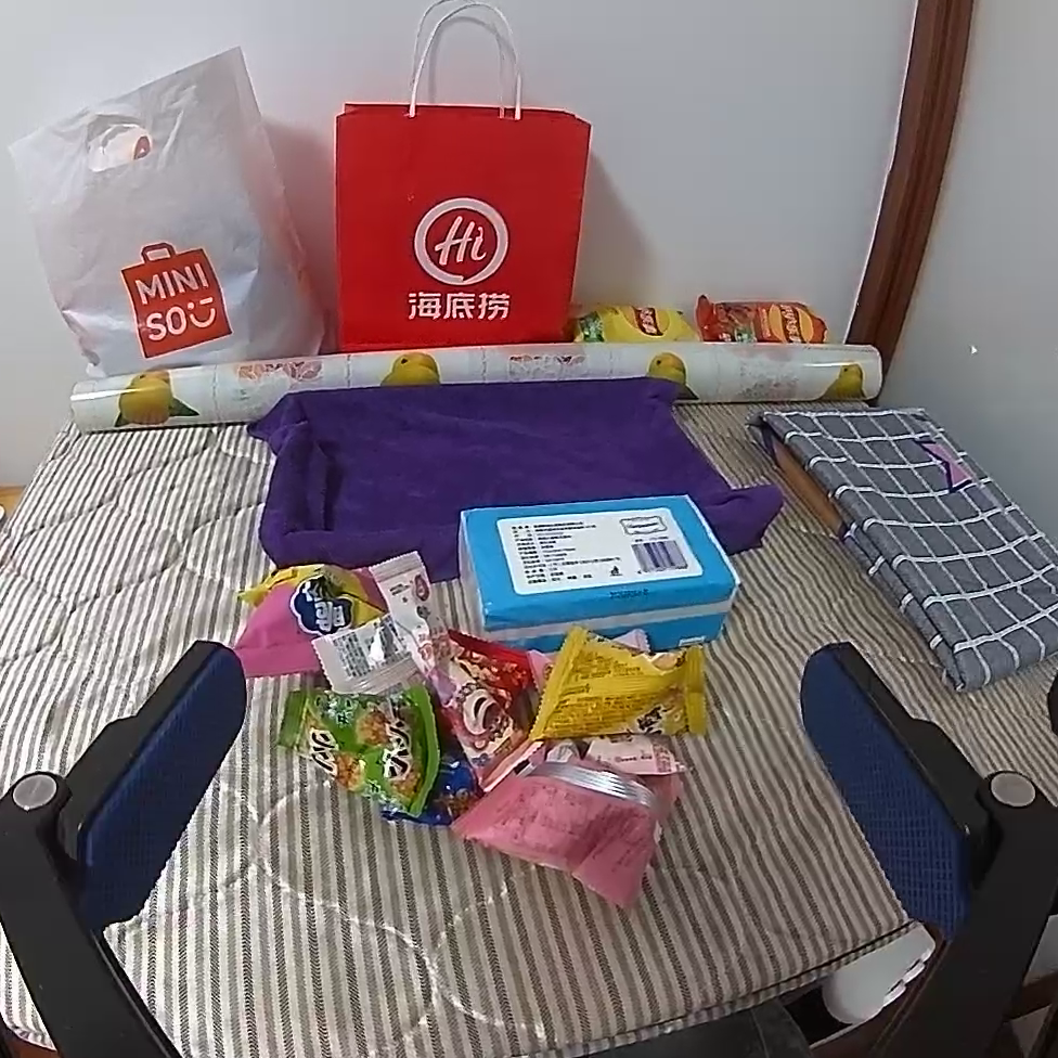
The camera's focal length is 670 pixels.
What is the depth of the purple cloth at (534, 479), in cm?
51.5
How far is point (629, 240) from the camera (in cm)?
74.2
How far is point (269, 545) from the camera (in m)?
0.40
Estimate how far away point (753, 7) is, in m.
0.59
